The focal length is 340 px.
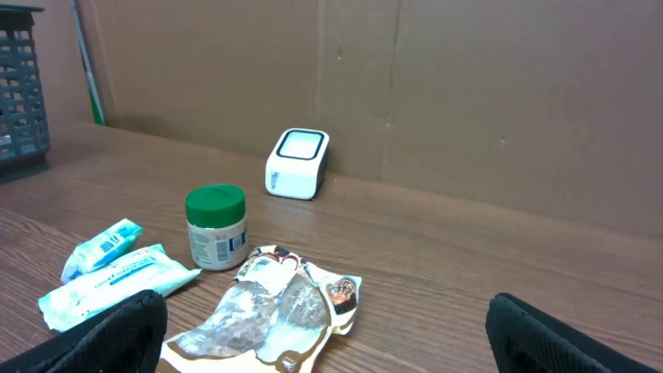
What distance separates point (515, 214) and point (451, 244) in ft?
0.548

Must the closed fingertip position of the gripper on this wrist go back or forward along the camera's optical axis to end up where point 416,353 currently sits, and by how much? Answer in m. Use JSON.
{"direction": "forward", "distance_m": 0.207}

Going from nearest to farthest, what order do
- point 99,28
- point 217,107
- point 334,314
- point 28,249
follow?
point 334,314, point 28,249, point 217,107, point 99,28

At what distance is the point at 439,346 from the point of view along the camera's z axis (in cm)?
31.0

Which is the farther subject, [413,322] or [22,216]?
[22,216]

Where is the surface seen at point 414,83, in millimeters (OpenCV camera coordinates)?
(145, -170, 563)

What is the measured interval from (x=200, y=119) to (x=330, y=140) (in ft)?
1.126

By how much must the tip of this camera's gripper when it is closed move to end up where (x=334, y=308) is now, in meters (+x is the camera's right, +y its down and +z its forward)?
(0.006, 0.081, 0.221)

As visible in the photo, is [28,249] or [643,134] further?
[643,134]

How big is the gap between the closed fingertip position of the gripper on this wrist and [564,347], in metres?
0.055

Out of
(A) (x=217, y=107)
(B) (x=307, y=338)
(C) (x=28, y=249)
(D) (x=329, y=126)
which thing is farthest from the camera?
(A) (x=217, y=107)

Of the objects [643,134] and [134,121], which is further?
[134,121]

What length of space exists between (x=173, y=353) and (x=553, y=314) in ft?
1.209

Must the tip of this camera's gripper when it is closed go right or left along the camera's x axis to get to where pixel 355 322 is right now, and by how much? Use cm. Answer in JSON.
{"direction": "right", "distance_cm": 2.7}

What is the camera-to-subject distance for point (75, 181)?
0.591 m

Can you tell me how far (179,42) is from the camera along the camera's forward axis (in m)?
0.746

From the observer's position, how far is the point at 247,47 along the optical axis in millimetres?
674

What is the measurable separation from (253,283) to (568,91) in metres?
0.500

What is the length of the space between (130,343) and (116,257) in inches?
13.21

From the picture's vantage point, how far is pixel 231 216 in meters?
0.367

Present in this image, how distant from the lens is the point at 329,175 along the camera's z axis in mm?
667

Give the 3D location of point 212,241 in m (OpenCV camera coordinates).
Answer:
(-0.127, 0.062, 0.369)

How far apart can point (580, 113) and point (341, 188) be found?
0.383 metres

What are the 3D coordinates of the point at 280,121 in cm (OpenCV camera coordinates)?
(-10.0, -13.2, 70.4)

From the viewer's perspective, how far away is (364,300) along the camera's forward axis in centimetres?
35.9

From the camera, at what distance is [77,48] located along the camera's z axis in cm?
92.6

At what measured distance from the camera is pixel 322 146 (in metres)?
0.584
